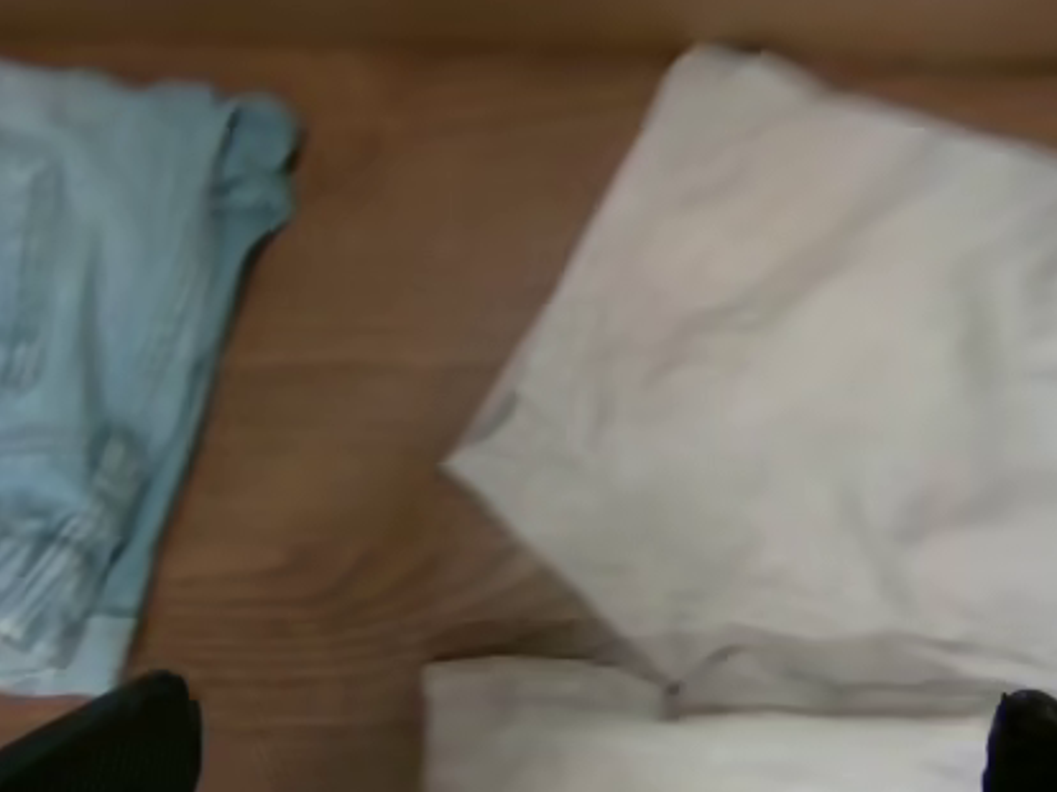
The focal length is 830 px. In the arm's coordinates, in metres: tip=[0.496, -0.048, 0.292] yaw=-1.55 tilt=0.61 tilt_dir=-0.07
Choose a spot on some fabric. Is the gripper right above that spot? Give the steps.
Fabric: at (31, 208)
Spot straight below the gripper: (555, 596)
Error right in the picture: about -0.232 m
Error up in the picture: about 0.165 m
Picture right, in the arm's axes = (cos(yaw), sin(yaw)) = (cos(-1.55), sin(-1.55)) = (0.021, -1.000)
Picture up, in the arm's axes = (-sin(yaw), cos(yaw)) = (1.000, 0.021)
Move = error right * picture right + error up * picture up = -0.232 * (0.021, -1.000) + 0.165 * (1.000, 0.021) = (0.160, 0.235) m
Target = tip + move = (0.496, -0.048) + (0.160, 0.235) = (0.656, 0.187) m
Length of the move = sqrt(0.160^2 + 0.235^2) = 0.284 m
Lined up (within 0.02 m)? 0.284 >= 0.02, so no
